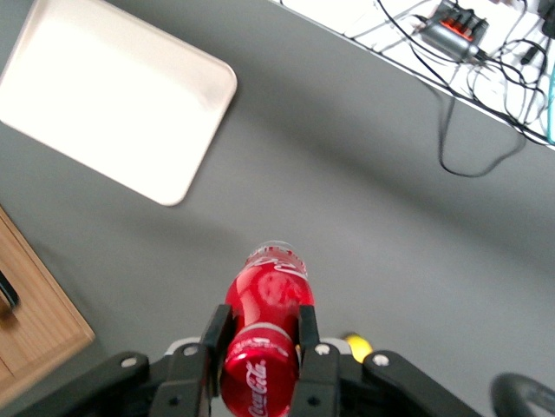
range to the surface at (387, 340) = 0.591 m
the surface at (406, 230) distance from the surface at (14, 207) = 0.703 m
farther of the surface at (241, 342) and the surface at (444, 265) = The surface at (444, 265)
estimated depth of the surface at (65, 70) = 0.585 m
